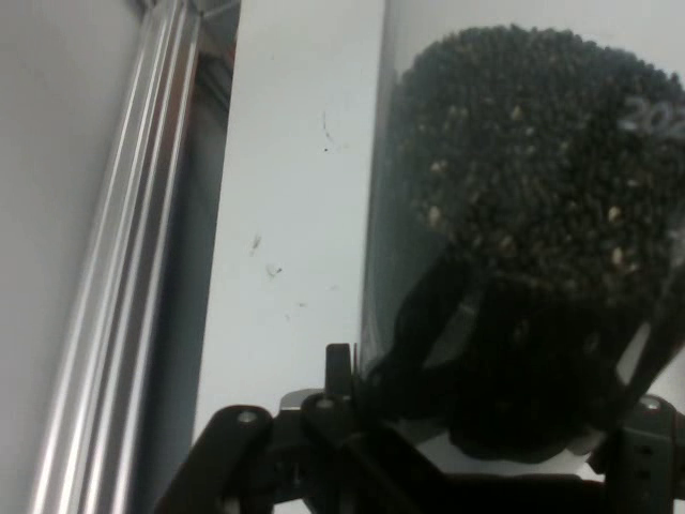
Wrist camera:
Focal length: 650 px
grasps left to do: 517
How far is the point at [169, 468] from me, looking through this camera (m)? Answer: Approximately 0.579 m.
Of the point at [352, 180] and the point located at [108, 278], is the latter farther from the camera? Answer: Yes.
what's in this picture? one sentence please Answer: a clear container full of small dark grains or pellets sits on a white surface, with black gripper parts in front of it and a shiny metal strip off to the left.
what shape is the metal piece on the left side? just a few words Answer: long, straight and ridged
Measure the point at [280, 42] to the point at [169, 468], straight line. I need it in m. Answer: Approximately 0.421 m.
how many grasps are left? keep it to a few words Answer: 517 grasps left
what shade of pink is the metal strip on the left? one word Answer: silver
